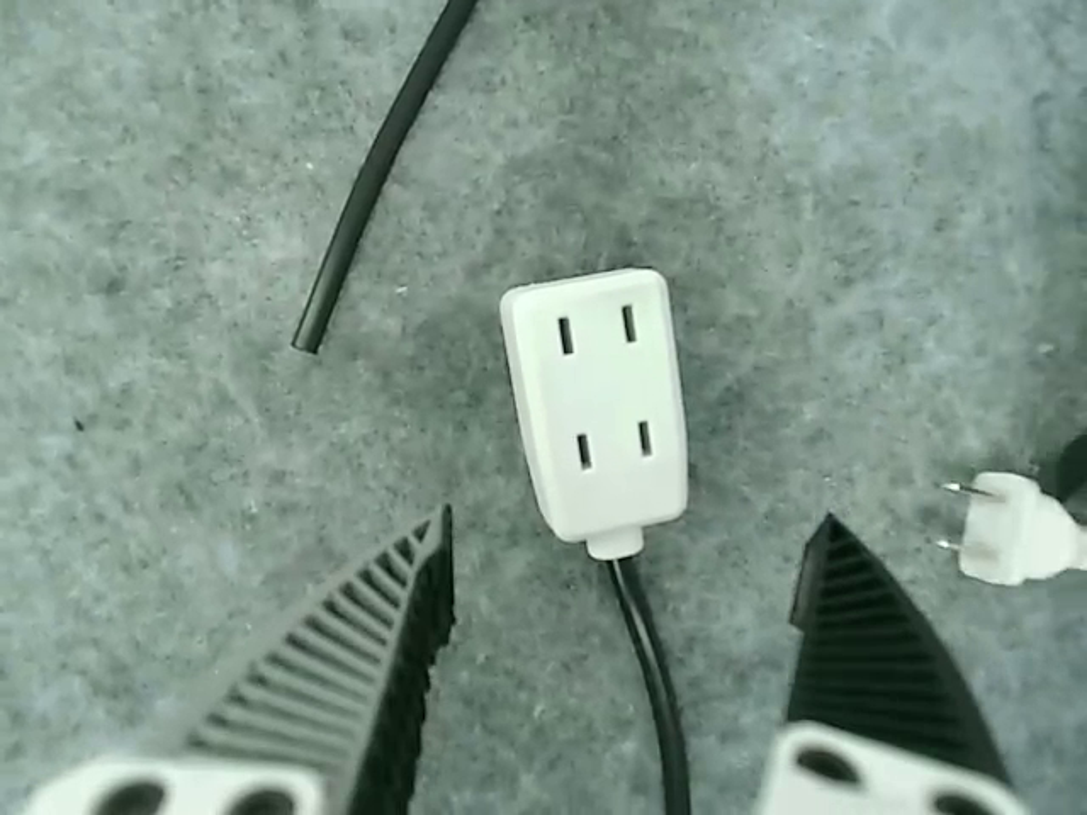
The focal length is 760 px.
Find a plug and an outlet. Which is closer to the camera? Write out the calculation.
Plug: pixel (1014, 532), depth ≈ 16.6 cm
Outlet: pixel (595, 410), depth ≈ 14.2 cm
Comparison: 14.2 < 16.6
Closer to the camera: outlet
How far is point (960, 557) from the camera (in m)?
0.178
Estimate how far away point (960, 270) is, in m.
0.177
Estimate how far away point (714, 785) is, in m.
0.169
